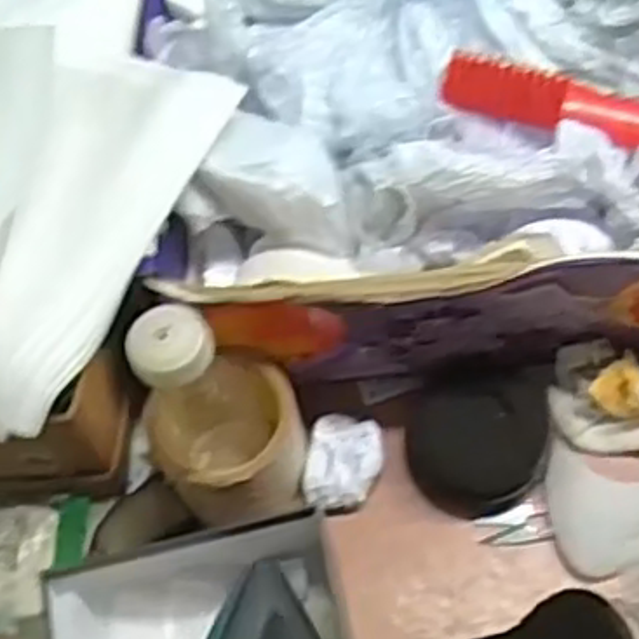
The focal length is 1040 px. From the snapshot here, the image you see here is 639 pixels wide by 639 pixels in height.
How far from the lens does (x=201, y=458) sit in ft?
2.267

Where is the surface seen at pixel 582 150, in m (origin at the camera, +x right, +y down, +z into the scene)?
(0.157, -0.101, 0.608)

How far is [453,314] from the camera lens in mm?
624

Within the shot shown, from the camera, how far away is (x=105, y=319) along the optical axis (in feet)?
1.930

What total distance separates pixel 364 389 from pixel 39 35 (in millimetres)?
299

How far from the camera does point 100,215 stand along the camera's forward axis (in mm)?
621

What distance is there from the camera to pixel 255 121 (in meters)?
0.632

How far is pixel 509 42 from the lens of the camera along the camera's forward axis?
2.152 ft

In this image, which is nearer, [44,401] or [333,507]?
[44,401]

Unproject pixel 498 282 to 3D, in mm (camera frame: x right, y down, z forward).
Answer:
(100, -20, 569)

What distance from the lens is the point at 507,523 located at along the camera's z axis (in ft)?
2.122

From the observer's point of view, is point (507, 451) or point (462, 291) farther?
point (507, 451)

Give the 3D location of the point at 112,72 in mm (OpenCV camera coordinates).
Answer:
(-126, -151, 649)

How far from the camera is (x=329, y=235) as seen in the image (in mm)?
632

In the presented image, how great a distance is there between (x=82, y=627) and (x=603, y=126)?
0.423 meters

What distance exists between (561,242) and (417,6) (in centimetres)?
19.3

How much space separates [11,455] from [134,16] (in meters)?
0.300

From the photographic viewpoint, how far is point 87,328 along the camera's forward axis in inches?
23.07

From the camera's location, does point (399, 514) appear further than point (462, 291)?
Yes

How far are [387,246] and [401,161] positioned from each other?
63mm

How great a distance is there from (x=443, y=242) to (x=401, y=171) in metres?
0.063
